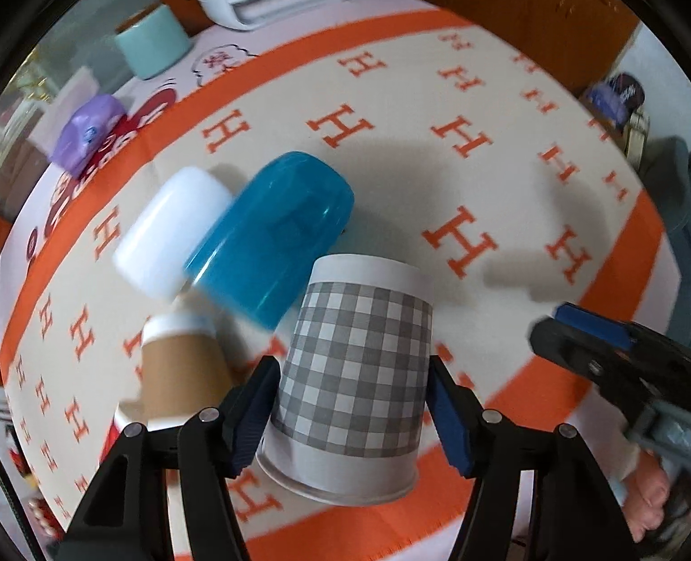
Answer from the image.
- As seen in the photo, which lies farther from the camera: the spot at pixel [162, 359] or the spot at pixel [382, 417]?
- the spot at pixel [162, 359]
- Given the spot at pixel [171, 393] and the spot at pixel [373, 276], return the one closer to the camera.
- the spot at pixel [373, 276]
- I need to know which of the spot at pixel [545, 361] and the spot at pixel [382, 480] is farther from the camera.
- the spot at pixel [545, 361]
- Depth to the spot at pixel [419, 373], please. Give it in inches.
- 3.6 inches
